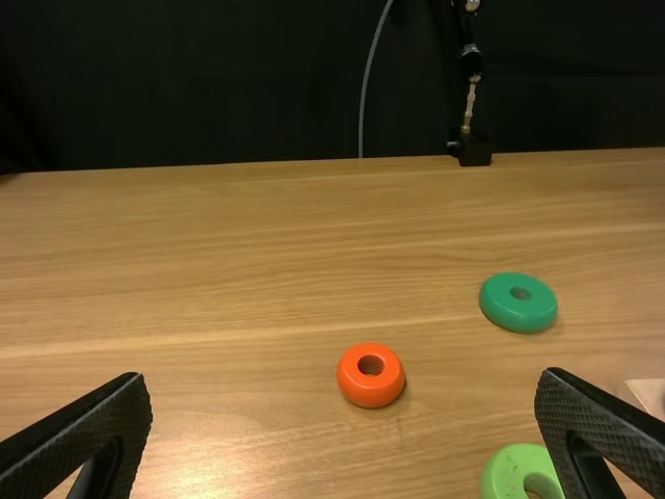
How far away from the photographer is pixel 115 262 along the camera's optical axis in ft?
1.26

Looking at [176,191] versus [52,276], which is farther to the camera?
[176,191]

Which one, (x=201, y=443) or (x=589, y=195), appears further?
(x=589, y=195)

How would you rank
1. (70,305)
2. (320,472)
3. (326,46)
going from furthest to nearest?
1. (326,46)
2. (70,305)
3. (320,472)

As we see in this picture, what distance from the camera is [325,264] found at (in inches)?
15.06

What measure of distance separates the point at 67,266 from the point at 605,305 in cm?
48.0

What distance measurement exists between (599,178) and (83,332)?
62.8 centimetres

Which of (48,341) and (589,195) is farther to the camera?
(589,195)

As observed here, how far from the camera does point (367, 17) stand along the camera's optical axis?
1.969ft

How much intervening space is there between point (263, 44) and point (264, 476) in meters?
0.58

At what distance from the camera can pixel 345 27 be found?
606 millimetres

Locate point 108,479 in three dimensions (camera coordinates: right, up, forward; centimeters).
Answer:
(-3.8, -3.8, 6.6)

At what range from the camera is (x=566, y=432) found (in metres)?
0.07

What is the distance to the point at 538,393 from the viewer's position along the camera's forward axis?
0.08m

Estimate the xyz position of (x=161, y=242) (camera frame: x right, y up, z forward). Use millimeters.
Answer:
(-178, 5, 412)

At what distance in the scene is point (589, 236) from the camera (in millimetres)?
428

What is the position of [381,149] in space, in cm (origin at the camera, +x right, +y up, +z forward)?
(8.0, 17.2, 71.2)

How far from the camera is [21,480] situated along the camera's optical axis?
0.174 feet

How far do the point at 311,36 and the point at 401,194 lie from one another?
0.30 metres

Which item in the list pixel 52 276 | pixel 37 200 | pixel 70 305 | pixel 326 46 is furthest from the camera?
pixel 326 46

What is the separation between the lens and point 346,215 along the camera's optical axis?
463 mm

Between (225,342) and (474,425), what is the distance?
0.18 metres

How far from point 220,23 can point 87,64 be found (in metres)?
0.21
